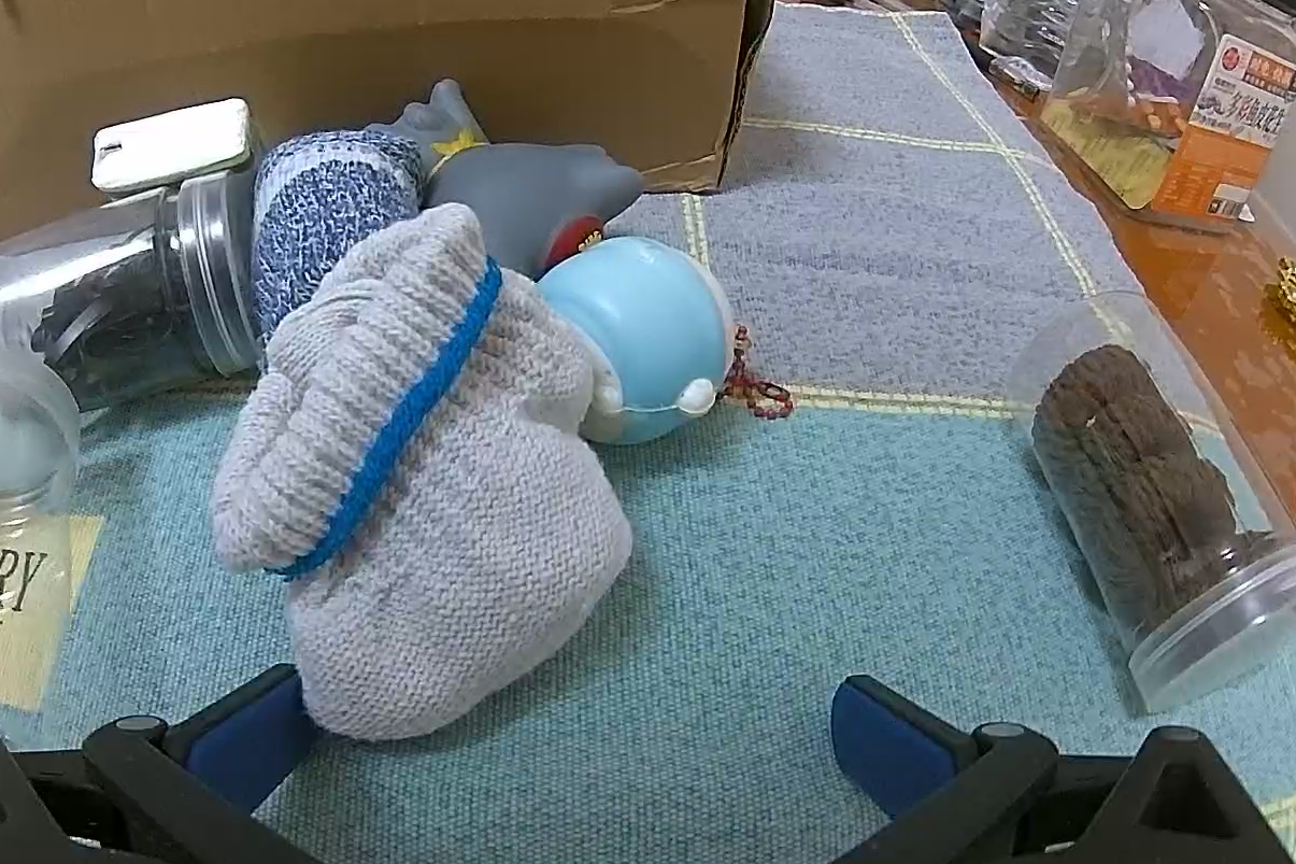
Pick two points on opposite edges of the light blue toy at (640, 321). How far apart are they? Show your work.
Real size ≈ 4.4 cm
Edge pixels: (616, 238), (672, 429)
Size in the image = √((672 − 616)² + (429 − 238)²) = 199 px
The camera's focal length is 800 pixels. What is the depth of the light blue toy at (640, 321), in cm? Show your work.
Distance from the camera = focal length × real size / size in the image = 800 × 4.4 / 199 = 17.7 cm
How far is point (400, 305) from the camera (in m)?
0.121
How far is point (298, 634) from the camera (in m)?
0.131
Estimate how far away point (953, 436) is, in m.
0.196
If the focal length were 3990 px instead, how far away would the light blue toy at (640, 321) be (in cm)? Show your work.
Distance from the camera = focal length × real size / size in the image = 3990 × 4.4 / 199 = 88.2 cm
